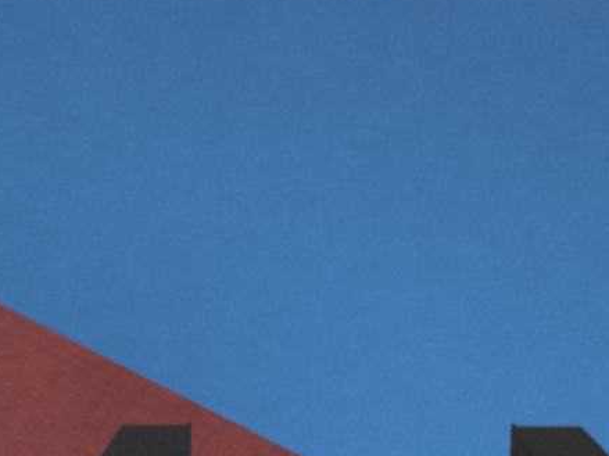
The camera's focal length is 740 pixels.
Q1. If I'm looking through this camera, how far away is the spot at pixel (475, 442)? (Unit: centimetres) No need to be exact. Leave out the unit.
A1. 118

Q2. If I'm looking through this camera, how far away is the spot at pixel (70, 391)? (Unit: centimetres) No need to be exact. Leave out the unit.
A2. 41

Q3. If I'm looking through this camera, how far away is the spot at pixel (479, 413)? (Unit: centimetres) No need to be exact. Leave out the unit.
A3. 122

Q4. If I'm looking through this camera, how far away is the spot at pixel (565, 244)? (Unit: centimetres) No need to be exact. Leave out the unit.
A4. 159

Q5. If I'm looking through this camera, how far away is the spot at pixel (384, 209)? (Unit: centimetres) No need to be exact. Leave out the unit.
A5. 165

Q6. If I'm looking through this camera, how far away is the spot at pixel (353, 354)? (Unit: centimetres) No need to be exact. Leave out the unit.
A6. 131

